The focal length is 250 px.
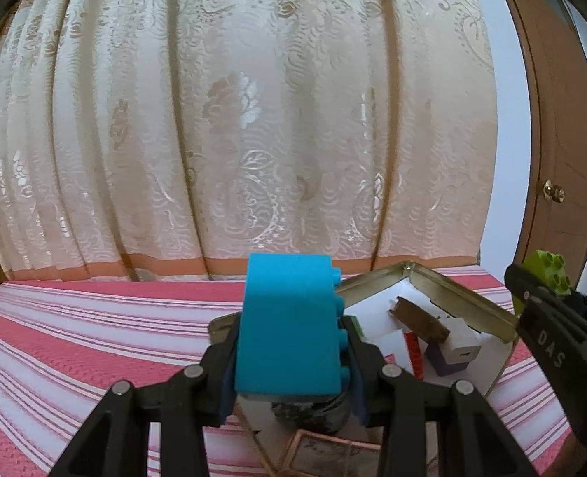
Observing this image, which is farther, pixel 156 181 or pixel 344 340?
pixel 156 181

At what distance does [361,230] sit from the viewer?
375 millimetres

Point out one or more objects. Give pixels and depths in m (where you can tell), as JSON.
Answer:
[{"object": "green brick", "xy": [547, 273]}, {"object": "brown block", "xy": [418, 320], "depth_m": 0.228}, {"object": "blue building brick", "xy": [289, 328], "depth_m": 0.087}, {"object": "gold-rimmed metal tin", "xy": [459, 297], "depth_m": 0.266}, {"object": "small copper-framed box", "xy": [333, 460], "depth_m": 0.109}]

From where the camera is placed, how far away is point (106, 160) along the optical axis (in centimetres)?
32.5

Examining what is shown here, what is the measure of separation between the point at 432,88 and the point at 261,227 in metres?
0.336

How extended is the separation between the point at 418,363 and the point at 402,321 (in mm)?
72

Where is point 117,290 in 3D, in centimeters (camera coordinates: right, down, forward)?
(-29.3, 7.9, 33.7)

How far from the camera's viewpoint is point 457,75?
273 mm

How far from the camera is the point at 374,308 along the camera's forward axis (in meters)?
0.296

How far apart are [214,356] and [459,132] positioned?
434 mm

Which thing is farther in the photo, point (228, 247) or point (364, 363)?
point (228, 247)

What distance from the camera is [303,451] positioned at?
0.382 feet

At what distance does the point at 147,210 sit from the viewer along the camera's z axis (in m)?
0.332

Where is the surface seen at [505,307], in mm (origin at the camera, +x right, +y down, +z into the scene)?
(344, 102, 289)

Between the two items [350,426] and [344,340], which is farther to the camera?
[350,426]

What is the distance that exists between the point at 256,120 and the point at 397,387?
32.0cm

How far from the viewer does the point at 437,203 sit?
0.368 meters

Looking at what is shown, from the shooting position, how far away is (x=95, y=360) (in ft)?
0.638
